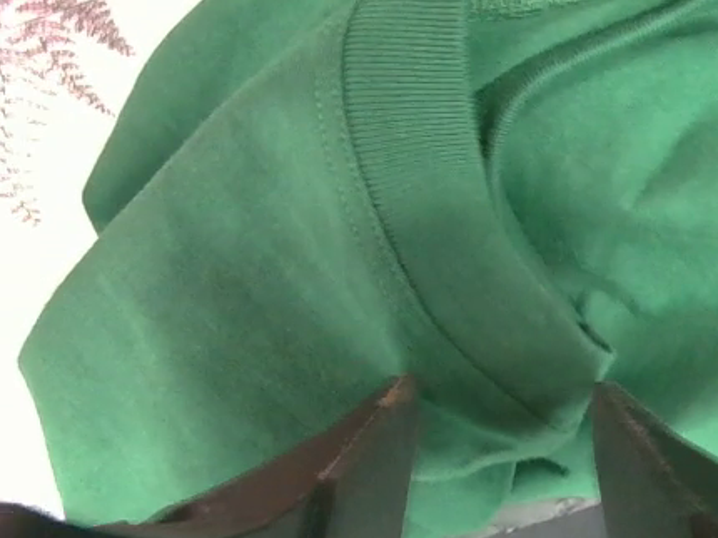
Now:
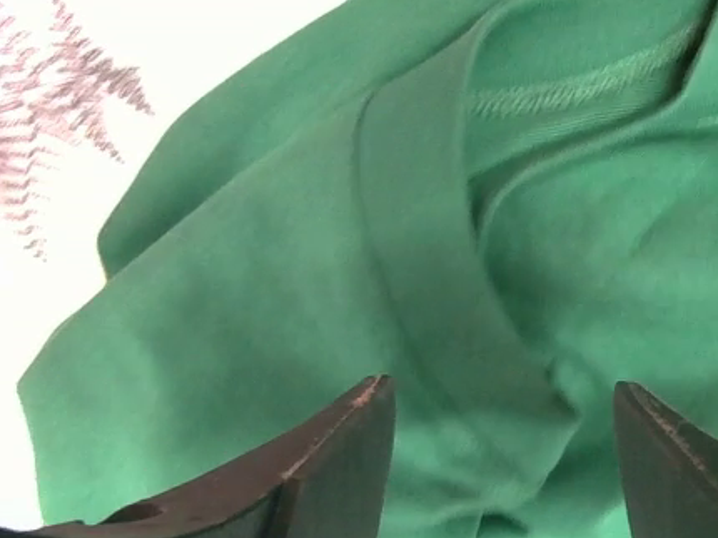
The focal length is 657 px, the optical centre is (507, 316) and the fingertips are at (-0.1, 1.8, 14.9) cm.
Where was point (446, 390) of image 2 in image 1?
[463, 341]
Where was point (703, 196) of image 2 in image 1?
out of view
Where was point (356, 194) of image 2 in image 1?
[352, 119]
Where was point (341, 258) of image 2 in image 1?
[337, 193]
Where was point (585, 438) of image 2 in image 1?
[622, 370]
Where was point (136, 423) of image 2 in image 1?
[138, 390]
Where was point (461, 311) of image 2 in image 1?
[473, 252]
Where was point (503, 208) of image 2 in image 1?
[518, 121]
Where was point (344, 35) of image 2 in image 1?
out of view
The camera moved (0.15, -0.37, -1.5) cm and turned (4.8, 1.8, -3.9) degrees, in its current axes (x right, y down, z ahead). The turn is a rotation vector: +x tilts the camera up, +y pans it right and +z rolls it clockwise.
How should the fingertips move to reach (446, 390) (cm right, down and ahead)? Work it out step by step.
Match in image 1: (463, 341)
Lens distortion: too large to triangulate
Depth ≈ 16.2 cm
Right of the camera = (x - centre x) × depth / focal length = (446 - 507) × 16.2 / 657 = -1.5 cm
Down from the camera = (y - centre y) × depth / focal length = (390 - 316) × 16.2 / 657 = 1.8 cm
From the fingertips = (right, down, depth) - fingertips = (-1.5, 1.8, 16.2) - (-0.1, 1.8, 14.9) = (-1.4, 0.0, 1.3) cm
If I closed now, would that point be between the fingertips? maybe
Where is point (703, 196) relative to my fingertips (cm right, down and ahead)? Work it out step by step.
Match in image 1: out of view, so can't triangulate
Depth ≈ 17.3 cm
Right of the camera = (x - centre x) × depth / focal length = (703 - 507) × 17.3 / 657 = 5.2 cm
Down from the camera = (y - centre y) × depth / focal length = (196 - 316) × 17.3 / 657 = -3.2 cm
From the fingertips = (right, down, depth) - fingertips = (5.2, -3.2, 17.3) - (-0.1, 1.8, 14.9) = (5.3, -5.0, 2.4) cm
If I closed now, would that point be between the fingertips? no
